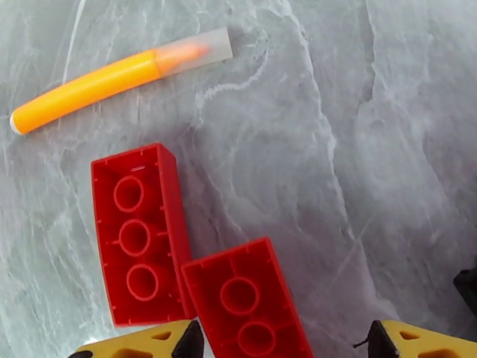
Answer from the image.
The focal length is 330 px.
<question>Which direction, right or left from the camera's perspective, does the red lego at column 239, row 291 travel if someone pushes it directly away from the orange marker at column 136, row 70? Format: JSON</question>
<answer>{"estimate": "right"}</answer>
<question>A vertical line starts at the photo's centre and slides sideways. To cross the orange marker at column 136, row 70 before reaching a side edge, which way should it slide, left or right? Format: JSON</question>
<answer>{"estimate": "left"}</answer>
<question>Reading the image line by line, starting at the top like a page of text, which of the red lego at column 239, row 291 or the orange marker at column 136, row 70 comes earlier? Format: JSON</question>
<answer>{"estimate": "the orange marker"}</answer>
